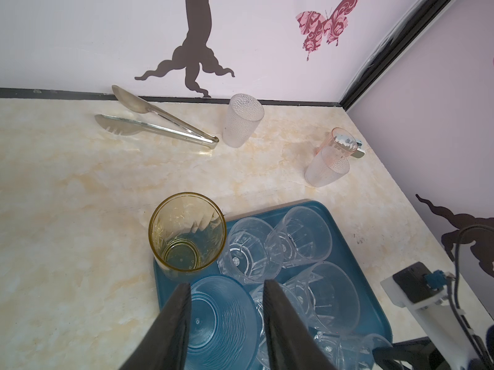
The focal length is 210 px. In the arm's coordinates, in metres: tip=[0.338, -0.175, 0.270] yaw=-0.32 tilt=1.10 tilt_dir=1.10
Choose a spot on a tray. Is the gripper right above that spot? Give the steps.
Tray: pixel (373, 322)
Spot straight below the gripper: (174, 320)
Offset right in the image ≈ 0.356 m
Offset up in the image ≈ -0.002 m
Image right, in the arm's axes = (cos(yaw), sin(yaw)) = (cos(-0.32), sin(-0.32)) = (0.949, -0.315)
Image up, in the arm's axes = (-sin(yaw), cos(yaw)) = (0.315, 0.949)
Move = offset right * image right + offset up * image up = 0.356 * (0.949, -0.315) + (-0.002) * (0.315, 0.949) = (0.337, -0.114) m
Goal = tip + move = (0.338, -0.175) + (0.337, -0.114) = (0.675, -0.289) m
Distance to move = sqrt(0.337^2 + (-0.114)^2) = 0.356 m
Lined up (within 0.02 m)? 0.356 >= 0.02, so no
